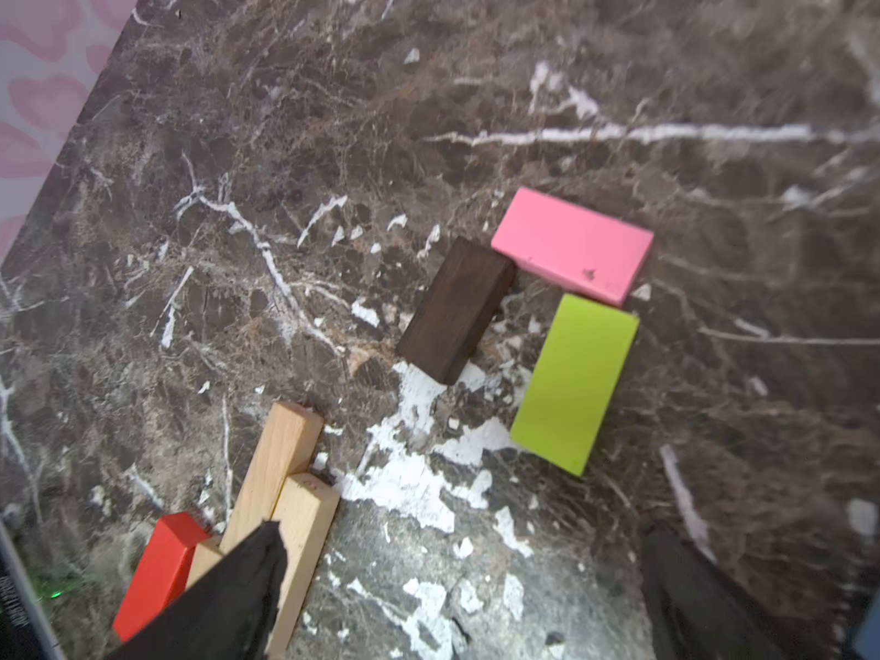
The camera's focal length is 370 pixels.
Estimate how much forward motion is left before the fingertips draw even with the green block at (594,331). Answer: 0.067 m.
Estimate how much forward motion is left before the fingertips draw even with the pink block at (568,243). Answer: 0.091 m.
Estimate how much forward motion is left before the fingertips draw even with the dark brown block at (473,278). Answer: 0.096 m.
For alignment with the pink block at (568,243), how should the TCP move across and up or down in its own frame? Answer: Right: 0.044 m; up: 0.049 m.
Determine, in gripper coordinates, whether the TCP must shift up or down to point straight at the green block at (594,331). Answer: Up.
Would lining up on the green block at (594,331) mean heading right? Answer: Yep.
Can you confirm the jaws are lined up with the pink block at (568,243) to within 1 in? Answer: Nope.
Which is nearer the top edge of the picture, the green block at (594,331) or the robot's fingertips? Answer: The green block at (594,331).
